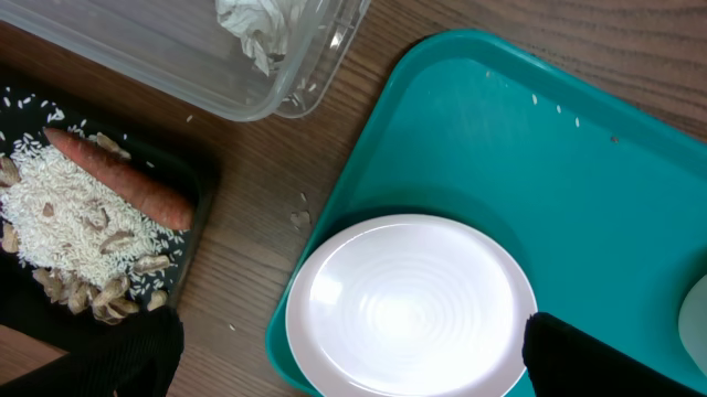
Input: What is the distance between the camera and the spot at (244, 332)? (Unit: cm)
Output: 30.9 cm
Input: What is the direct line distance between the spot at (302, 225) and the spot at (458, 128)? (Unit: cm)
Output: 13.5 cm
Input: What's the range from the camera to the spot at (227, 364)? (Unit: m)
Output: 0.320 m
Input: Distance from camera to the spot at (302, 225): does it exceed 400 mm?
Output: nope
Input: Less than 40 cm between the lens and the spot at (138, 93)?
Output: yep
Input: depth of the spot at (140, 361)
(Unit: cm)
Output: 7.8 cm
